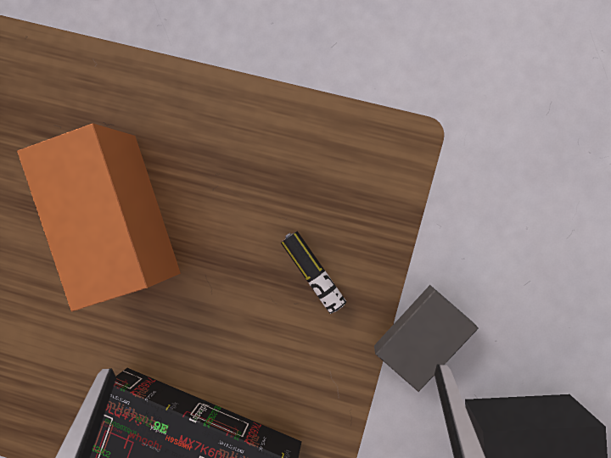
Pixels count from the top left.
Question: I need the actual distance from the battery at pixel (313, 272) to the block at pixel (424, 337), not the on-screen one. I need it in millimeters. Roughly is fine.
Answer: 62 millimetres

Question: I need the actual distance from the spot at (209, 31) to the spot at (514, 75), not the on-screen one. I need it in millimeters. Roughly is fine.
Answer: 154 millimetres

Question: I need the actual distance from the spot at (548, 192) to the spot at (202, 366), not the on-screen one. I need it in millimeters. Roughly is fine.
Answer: 198 millimetres

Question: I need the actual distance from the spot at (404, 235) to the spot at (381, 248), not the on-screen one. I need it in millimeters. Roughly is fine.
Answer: 13 millimetres

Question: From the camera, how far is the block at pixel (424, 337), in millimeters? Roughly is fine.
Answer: 233 millimetres

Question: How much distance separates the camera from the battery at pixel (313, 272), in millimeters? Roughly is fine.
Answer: 241 millimetres

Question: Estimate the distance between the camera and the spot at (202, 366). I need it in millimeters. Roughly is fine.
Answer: 261 millimetres

